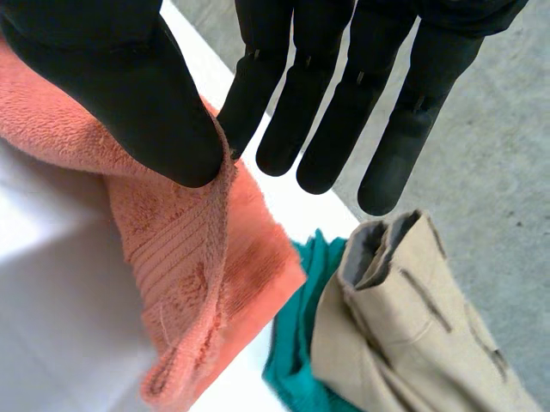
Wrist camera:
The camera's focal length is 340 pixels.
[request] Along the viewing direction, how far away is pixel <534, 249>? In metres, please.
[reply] 0.564 m.
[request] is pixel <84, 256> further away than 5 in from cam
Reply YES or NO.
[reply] YES
